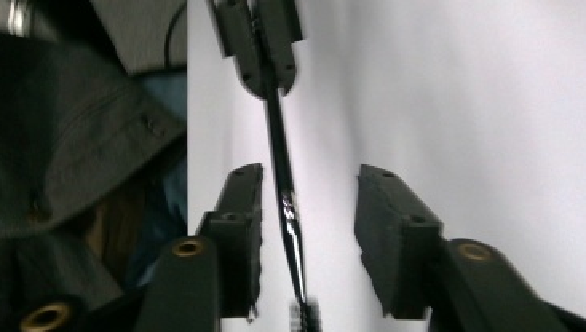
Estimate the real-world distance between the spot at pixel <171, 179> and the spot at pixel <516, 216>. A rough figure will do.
27 centimetres

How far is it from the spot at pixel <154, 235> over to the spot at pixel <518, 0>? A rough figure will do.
34 centimetres

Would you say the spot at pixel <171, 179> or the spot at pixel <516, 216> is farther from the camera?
the spot at pixel <171, 179>

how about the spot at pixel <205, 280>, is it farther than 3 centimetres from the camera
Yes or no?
yes

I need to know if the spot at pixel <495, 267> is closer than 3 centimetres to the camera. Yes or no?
no

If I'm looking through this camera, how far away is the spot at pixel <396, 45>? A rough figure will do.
23 centimetres

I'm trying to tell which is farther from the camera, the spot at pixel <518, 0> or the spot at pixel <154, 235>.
the spot at pixel <154, 235>

